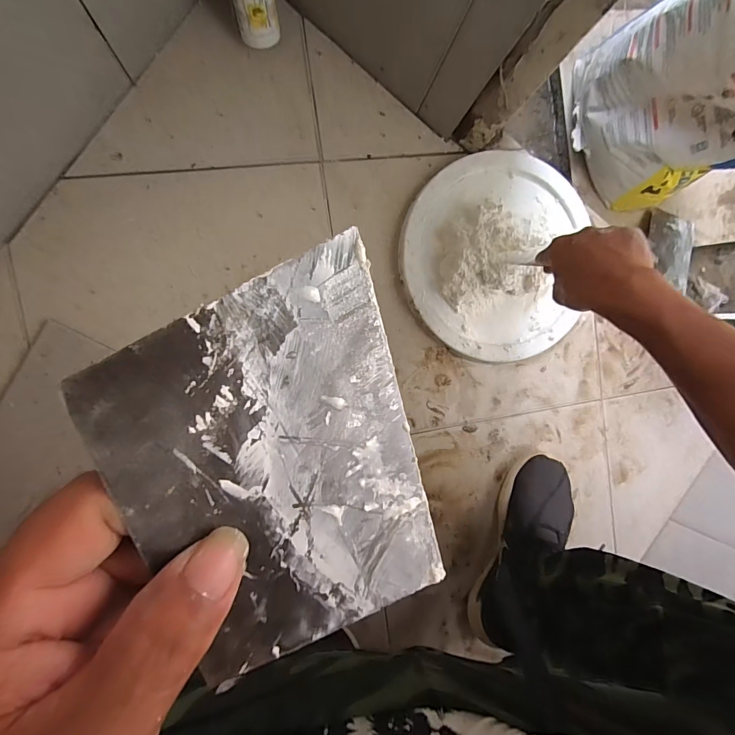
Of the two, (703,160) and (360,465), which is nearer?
(360,465)

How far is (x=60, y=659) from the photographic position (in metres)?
0.108

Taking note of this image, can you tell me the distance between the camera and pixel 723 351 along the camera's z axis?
0.289 m

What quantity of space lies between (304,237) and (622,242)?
38.4 centimetres

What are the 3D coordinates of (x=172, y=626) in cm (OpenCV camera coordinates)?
(-5.3, 7.1, 10.9)

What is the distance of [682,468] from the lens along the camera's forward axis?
0.696 meters

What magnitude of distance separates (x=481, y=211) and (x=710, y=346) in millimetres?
354

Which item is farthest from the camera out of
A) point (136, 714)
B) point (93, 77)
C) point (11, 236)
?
point (11, 236)

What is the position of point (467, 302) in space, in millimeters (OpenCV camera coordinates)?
(149, -97, 596)

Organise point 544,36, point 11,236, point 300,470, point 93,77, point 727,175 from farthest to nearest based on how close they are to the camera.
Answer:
point 727,175
point 11,236
point 93,77
point 544,36
point 300,470

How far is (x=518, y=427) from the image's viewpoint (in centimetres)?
64.1

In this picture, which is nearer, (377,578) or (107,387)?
(107,387)

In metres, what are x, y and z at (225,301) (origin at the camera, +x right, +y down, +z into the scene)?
(-0.043, -0.020, 0.120)

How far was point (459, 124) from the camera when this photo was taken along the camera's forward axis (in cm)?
56.6

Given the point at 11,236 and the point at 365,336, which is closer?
the point at 365,336

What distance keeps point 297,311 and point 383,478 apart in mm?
72

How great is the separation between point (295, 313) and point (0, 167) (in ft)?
1.782

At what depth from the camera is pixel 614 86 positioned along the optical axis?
1.864 ft

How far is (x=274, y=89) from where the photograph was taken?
549 mm

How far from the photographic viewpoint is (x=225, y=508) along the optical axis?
12.9 cm

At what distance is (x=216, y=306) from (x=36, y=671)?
106 mm

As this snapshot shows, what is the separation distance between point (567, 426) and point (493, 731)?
18.78 inches

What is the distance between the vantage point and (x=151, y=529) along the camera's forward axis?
0.121 m
